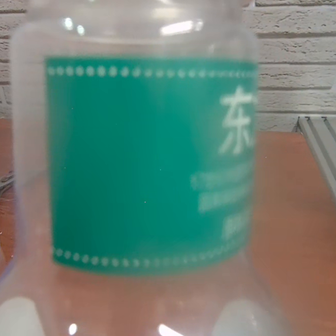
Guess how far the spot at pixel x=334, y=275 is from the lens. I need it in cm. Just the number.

38.3

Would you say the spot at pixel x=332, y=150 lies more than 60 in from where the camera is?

No

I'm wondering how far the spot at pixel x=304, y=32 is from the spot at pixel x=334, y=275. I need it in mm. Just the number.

395

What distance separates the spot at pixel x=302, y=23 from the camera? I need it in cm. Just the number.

60.0

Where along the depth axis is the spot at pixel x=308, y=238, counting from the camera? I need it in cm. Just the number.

42.7

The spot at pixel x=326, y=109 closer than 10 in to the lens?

No

